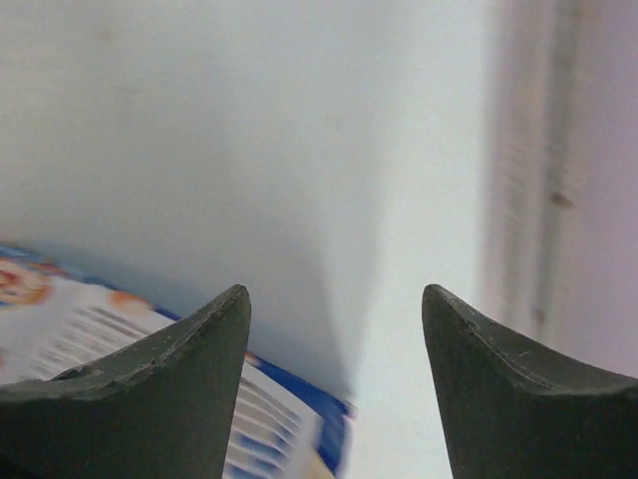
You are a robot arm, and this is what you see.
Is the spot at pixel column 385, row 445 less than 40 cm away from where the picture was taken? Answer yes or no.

yes

